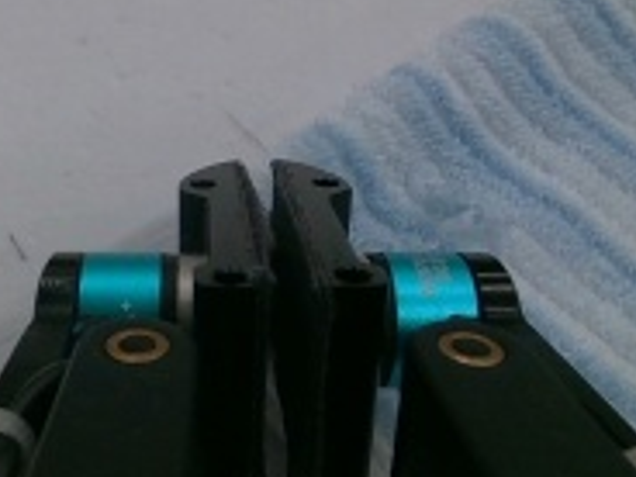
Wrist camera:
Question: Estimate the distance that separates the surface at (285, 475) and the surface at (461, 15). In cm, please. Roughly is fine.
Answer: 10 centimeters.

Question: Depth comparison between the surface at (496, 323) and the surface at (461, 15): which is farther?
Answer: The surface at (461, 15).

Question: Please report the distance between the lens and the surface at (565, 126). In cm, please. Roughly is fine.
Answer: 14 centimeters.

Question: i need the depth for the surface at (285, 475)
In cm, please. Roughly is fine.
Answer: 9 centimeters.

Question: Camera-to-surface at (585, 146) range? In cm, please. Roughly is fine.
Answer: 14 centimeters.

Question: Determine the additional camera distance of the surface at (381, 8) over the surface at (112, 305). In cm, please. Roughly is fine.
Answer: 7 centimeters.

Question: What's the distance between the surface at (565, 126) and the surface at (112, 305)? In cm, please. Roughly is fine.
Answer: 10 centimeters.

